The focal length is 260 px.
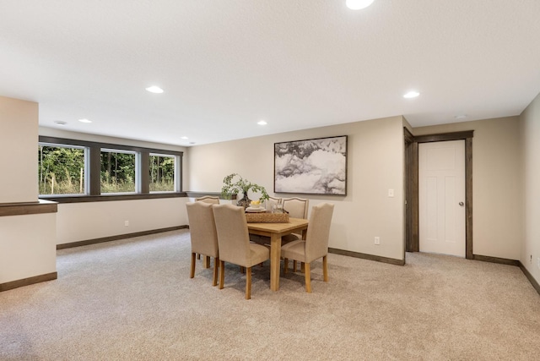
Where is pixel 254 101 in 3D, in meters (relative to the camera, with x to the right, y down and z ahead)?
(-0.19, -0.95, 3.16)

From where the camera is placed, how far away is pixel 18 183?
9.98ft

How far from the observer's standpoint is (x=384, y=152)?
3912 millimetres

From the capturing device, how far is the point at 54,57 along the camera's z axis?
79.9 inches

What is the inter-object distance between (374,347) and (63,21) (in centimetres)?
295

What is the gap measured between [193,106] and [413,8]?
263cm

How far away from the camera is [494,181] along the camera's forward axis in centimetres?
384

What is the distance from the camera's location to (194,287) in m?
2.96

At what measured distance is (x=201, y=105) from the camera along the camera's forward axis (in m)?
3.31

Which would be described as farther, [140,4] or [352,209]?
[352,209]

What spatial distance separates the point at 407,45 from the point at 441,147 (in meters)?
3.12

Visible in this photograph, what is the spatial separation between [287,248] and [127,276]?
6.68 feet

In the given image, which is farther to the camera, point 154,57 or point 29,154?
point 29,154

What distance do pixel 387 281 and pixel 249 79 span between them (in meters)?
2.77

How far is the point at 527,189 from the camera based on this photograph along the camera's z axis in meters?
3.23

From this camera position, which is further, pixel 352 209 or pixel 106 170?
pixel 106 170

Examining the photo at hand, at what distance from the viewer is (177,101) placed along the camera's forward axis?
317 centimetres

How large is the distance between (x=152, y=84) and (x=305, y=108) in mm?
1847

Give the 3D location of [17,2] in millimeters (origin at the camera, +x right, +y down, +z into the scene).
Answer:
(-1341, -945, 1384)

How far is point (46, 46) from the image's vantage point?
1860 mm

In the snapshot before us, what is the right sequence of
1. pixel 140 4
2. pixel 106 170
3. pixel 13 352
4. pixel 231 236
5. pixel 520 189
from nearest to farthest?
pixel 140 4, pixel 13 352, pixel 231 236, pixel 520 189, pixel 106 170

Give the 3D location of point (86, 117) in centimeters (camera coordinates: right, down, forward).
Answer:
(-274, -93, 390)

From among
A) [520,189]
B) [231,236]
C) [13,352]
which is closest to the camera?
[13,352]
